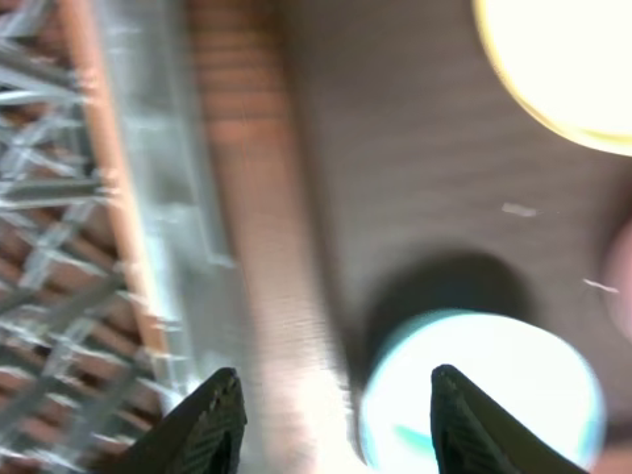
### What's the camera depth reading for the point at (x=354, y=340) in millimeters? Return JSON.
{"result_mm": 263}

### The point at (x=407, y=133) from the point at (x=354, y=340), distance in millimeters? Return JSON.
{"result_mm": 128}

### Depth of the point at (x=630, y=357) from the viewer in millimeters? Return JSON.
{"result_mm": 270}

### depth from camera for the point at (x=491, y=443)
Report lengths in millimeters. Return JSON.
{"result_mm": 60}

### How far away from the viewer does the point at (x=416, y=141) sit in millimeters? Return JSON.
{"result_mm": 246}

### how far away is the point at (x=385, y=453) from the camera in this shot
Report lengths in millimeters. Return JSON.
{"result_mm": 246}

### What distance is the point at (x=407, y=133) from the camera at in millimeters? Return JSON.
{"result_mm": 245}

